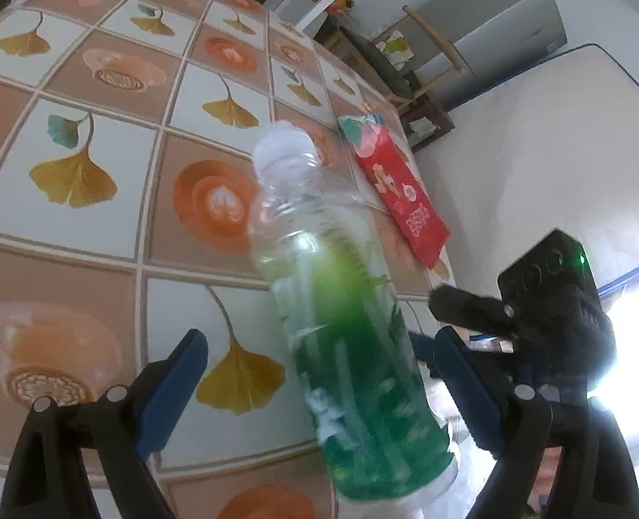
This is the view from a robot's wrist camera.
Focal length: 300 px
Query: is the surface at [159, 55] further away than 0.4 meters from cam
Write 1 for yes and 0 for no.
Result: 0
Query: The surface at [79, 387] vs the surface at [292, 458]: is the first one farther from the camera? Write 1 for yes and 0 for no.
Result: 0
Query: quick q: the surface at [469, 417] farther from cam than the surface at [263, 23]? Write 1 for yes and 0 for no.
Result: 0
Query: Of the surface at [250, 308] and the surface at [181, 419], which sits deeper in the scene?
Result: surface at [250, 308]
